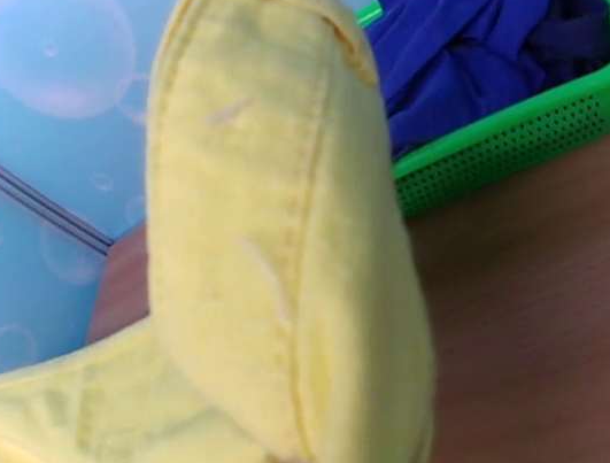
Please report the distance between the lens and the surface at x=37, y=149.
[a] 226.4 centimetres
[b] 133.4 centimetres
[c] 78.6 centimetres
c
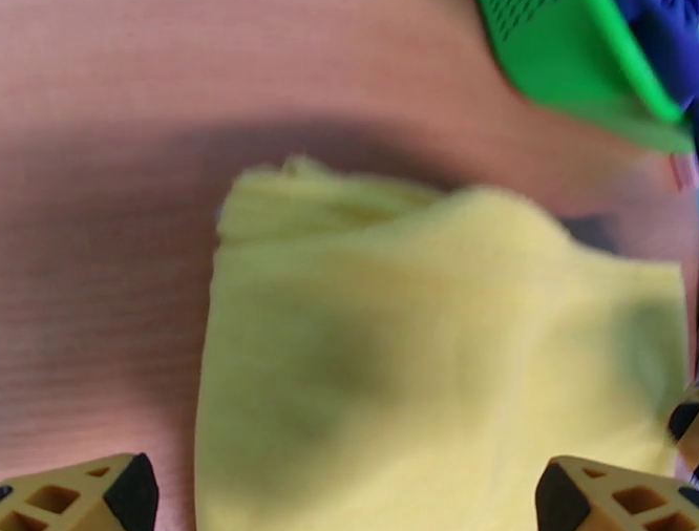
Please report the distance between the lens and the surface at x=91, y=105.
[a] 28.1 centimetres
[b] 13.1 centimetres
b
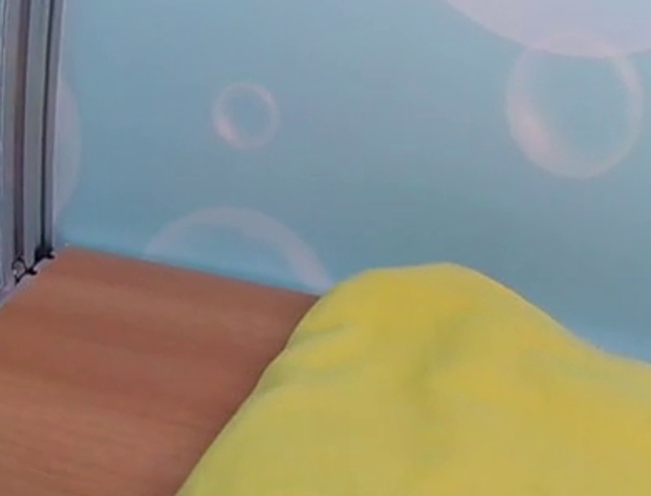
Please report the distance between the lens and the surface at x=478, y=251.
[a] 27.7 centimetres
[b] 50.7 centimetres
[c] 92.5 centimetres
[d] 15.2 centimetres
b
